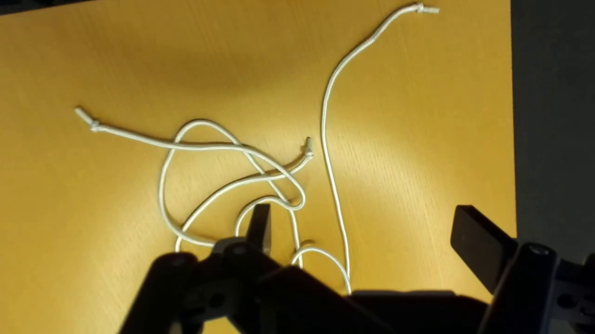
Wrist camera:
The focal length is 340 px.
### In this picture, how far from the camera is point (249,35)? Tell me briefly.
About 15.1 inches from the camera.

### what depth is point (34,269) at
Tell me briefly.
About 15.4 inches from the camera.

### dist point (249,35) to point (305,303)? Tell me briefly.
approx 14.0 inches

